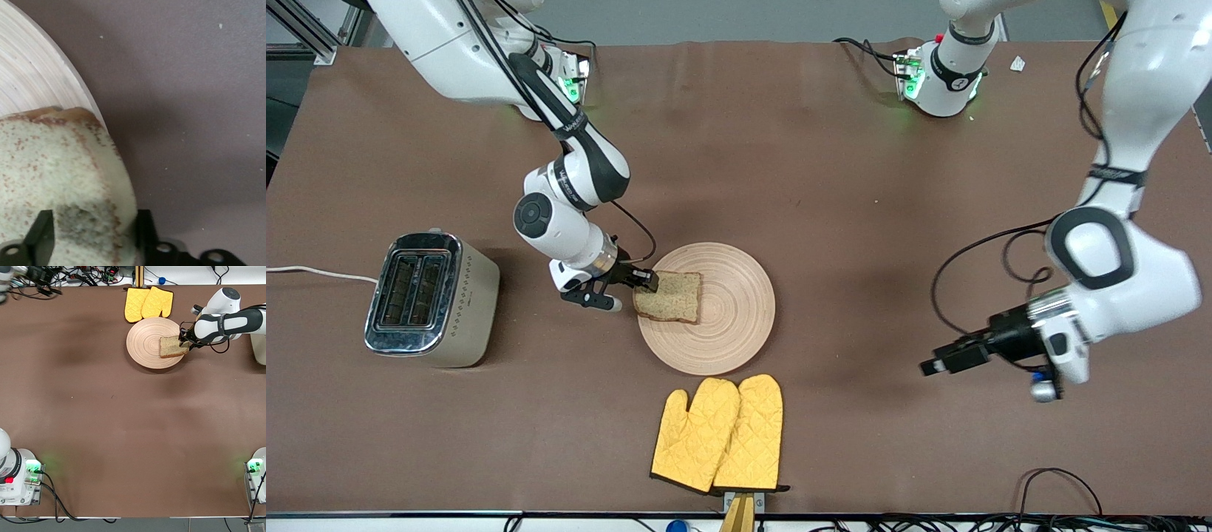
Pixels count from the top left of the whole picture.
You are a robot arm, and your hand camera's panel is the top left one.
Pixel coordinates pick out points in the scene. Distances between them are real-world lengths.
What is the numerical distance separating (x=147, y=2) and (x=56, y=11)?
0.203 feet

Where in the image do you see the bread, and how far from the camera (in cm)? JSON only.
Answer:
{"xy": [34, 171], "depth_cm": 15.9}

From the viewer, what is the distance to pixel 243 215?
0.186 meters

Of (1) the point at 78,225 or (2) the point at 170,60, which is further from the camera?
(2) the point at 170,60

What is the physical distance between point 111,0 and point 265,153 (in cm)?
13.4

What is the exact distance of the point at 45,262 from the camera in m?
0.140

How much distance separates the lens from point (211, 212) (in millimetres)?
190

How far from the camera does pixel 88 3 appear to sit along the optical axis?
0.178 m

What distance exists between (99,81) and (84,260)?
11.0cm

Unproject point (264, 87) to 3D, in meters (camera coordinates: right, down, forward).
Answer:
(0.076, -0.027, 0.168)

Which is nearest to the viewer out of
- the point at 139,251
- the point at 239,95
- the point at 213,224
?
the point at 139,251

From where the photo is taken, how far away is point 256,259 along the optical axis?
0.190 m

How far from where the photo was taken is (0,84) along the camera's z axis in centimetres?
18.9

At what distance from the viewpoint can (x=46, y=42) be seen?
16.6cm

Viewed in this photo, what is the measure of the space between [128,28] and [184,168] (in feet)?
0.318

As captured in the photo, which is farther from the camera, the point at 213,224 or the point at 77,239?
the point at 213,224

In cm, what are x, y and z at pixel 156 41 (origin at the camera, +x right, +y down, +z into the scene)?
(1.4, -5.7, 17.4)

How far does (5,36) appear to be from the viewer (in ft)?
0.565
